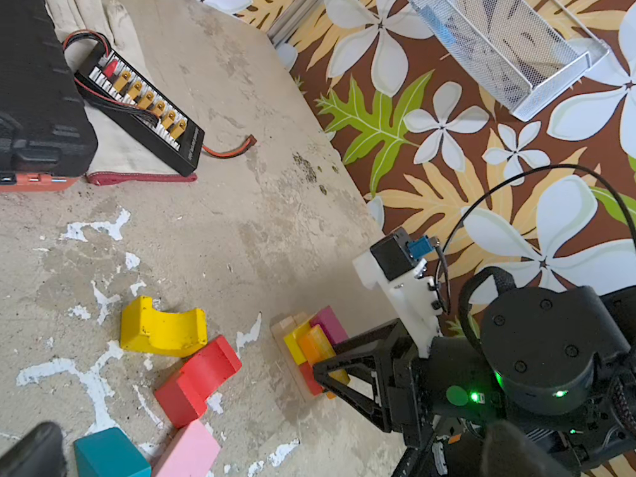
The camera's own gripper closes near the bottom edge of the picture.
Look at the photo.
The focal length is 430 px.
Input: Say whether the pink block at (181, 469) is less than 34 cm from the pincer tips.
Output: Yes.
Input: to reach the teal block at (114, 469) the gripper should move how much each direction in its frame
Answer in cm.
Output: Move 9.0 cm to the left, 14.8 cm down and 9.5 cm forward.
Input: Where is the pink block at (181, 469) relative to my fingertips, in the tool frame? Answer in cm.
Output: In the end effector's own frame, reaching the pink block at (181, 469) takes a move of 5.9 cm to the left, 18.3 cm down and 11.8 cm forward.
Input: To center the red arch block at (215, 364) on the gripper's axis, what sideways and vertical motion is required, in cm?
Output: The in-plane displacement from the gripper axis to the red arch block at (215, 364) amounts to 4.3 cm to the left and 16.7 cm down.
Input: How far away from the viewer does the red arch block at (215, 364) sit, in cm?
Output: Roughly 33.6 cm from the viewpoint.
